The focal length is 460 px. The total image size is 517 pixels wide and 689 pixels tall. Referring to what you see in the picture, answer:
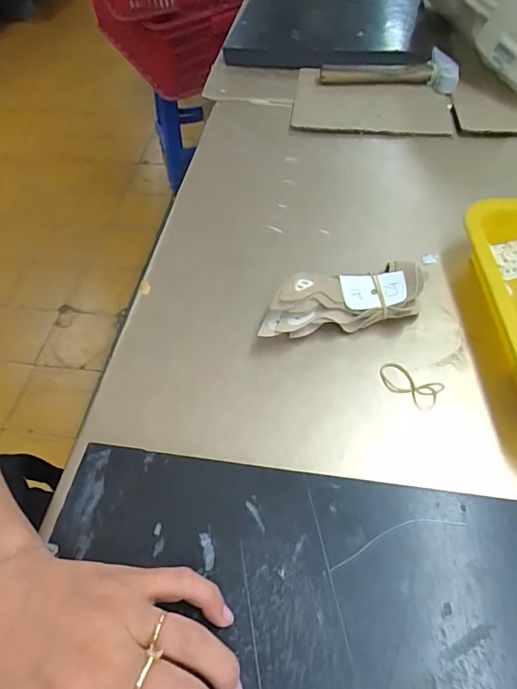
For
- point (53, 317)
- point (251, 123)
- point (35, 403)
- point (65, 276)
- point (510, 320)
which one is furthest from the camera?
point (65, 276)

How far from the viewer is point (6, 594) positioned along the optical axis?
212 millimetres

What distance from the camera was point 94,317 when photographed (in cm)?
135.8

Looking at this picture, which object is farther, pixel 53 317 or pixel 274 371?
pixel 53 317

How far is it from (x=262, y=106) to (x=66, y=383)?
911mm

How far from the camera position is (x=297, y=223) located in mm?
484

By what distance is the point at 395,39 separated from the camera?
2.539 feet

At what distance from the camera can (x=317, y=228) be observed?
478 mm

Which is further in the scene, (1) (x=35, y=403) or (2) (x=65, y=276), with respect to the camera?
(2) (x=65, y=276)

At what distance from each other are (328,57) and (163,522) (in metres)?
0.68

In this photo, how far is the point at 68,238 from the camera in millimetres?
1623

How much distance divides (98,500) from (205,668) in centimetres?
12.5

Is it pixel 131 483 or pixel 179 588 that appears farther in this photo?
pixel 131 483

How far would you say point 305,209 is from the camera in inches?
19.61

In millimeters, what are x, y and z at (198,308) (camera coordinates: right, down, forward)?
(-55, -33, 426)

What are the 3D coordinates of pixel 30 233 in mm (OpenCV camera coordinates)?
(-820, -401, 1665)

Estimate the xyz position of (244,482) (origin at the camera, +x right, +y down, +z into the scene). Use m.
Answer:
(-0.009, 0.089, 0.298)

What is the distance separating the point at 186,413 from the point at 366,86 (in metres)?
0.54

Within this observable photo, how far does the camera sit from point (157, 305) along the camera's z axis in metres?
0.43

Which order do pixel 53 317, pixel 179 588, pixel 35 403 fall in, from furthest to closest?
pixel 53 317 > pixel 35 403 > pixel 179 588

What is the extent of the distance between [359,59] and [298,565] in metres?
0.66

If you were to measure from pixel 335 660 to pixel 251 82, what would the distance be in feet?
2.35

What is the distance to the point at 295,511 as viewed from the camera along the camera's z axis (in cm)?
28.5
